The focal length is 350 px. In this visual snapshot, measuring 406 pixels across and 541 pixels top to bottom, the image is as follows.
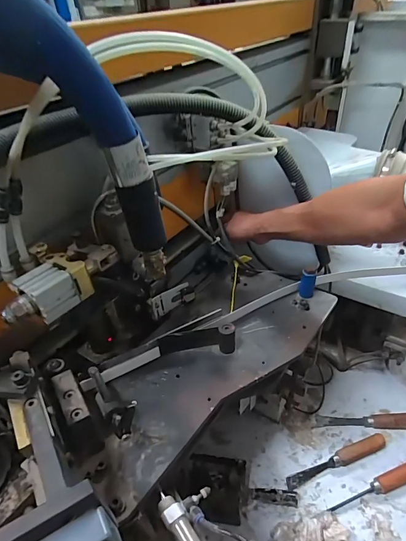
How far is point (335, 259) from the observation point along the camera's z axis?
76.5 cm

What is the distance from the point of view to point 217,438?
720 mm

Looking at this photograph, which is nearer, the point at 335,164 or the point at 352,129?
the point at 335,164

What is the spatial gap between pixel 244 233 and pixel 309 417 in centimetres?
44.3

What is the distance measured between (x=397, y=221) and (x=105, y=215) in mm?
362

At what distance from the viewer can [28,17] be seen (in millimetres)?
280

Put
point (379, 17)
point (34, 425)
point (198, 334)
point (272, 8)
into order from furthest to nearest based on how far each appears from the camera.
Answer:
point (379, 17) > point (272, 8) > point (198, 334) > point (34, 425)

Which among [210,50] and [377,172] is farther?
[377,172]

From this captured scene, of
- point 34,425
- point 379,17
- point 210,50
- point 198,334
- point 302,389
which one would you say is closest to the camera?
point 34,425

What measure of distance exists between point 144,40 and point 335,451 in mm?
750

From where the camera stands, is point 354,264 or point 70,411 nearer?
point 70,411

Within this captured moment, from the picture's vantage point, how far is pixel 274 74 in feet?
2.843

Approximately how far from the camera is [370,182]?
1.520 feet

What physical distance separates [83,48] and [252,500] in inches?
28.20

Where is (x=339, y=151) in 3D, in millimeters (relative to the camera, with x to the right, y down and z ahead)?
(306, -254, 800)

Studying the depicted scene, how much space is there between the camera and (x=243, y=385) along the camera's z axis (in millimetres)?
467

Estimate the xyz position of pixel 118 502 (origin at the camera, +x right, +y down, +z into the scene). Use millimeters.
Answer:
(-90, 249, 347)

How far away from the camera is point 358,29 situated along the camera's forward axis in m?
0.886

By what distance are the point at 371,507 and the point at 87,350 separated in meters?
0.593

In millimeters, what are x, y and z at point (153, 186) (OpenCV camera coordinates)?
(-54, -89, 412)

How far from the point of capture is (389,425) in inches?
27.37

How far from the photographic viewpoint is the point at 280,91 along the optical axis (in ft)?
2.969

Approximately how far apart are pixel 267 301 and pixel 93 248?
299 mm
